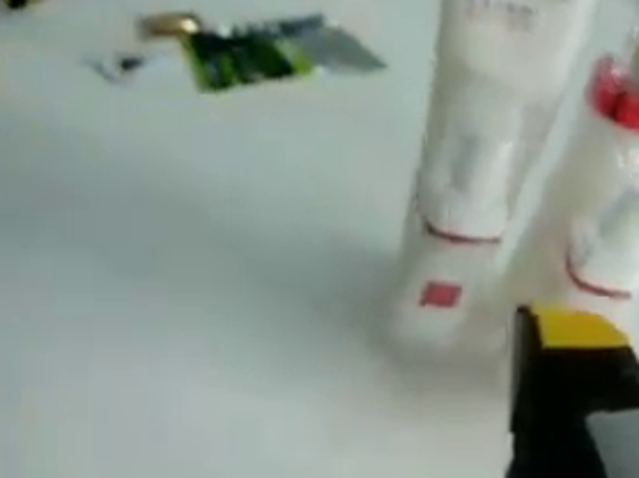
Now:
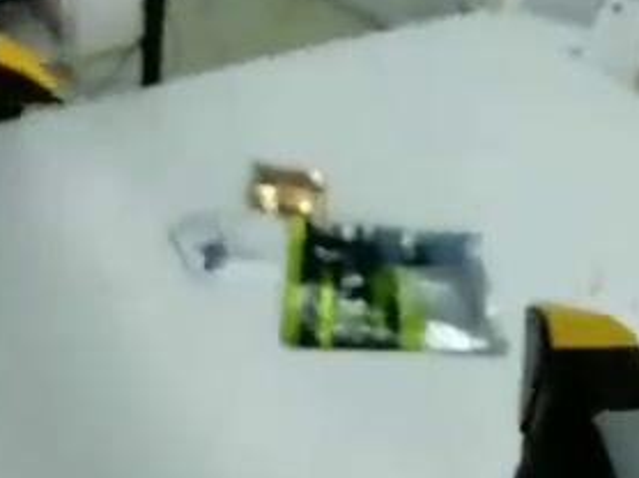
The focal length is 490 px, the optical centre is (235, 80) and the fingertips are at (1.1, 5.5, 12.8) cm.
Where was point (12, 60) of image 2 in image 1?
out of view
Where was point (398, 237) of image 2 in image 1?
[266, 27]
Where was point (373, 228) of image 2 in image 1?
[245, 27]
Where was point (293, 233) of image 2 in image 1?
[183, 41]
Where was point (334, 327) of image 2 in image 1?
[239, 75]
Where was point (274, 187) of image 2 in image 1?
[160, 22]
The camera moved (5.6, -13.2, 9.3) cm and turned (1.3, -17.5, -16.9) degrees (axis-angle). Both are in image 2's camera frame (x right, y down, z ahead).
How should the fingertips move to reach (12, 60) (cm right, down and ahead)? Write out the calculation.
In image 1: out of view, so can't triangulate
Depth ≈ 22.0 cm
Right of the camera ≈ -10.8 cm
Down from the camera ≈ -1.0 cm
From the fingertips = (right, down, depth) − fingertips = (-10.8, -1.0, 22.0) − (1.1, 5.5, 12.8) = (-11.9, -6.5, 9.2) cm
Between the fingers? no
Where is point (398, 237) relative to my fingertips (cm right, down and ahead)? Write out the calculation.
In image 1: (266, 27)
Lens distortion: too large to triangulate
Depth ≈ 35.1 cm
Right of the camera ≈ 12.7 cm
Down from the camera ≈ 12.2 cm
From the fingertips = (right, down, depth) − fingertips = (12.7, 12.2, 35.1) − (1.1, 5.5, 12.8) = (11.6, 6.7, 22.3) cm
Between the fingers? no
